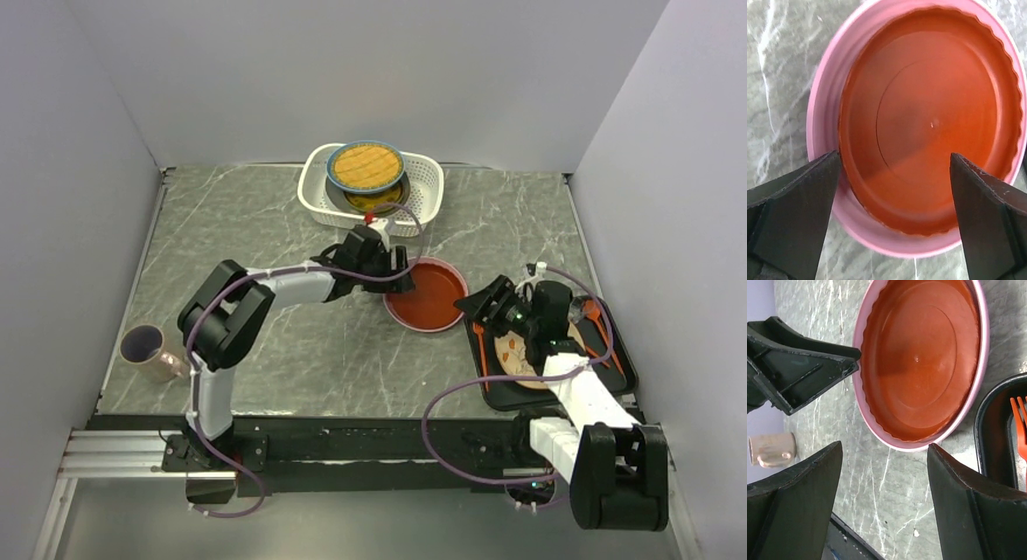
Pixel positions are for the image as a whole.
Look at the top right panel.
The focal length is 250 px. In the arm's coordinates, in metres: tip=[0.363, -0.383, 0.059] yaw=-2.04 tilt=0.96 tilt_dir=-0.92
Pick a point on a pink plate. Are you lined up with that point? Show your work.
Pink plate: at (825, 101)
Where the gripper would land if lowered straight down: (869, 149)
Offset right in the picture ≈ -0.035 m
Offset up in the picture ≈ 0.033 m
Picture right, in the arm's axes = (cos(yaw), sin(yaw)) = (cos(-2.04), sin(-2.04)) = (-0.452, -0.892)
Picture up, in the arm's axes = (-sin(yaw), cos(yaw)) = (0.892, -0.452)
Move = offset right · picture right + offset up · picture up = -0.035 · (-0.452, -0.892) + 0.033 · (0.892, -0.452) = (0.045, 0.016) m
Goal = tip + move = (0.363, -0.383) + (0.045, 0.016) = (0.408, -0.367) m
Distance to move = √(0.045² + 0.016²) = 0.048 m
Lined up (within 0.02 m)? 0.048 ≥ 0.02, so no
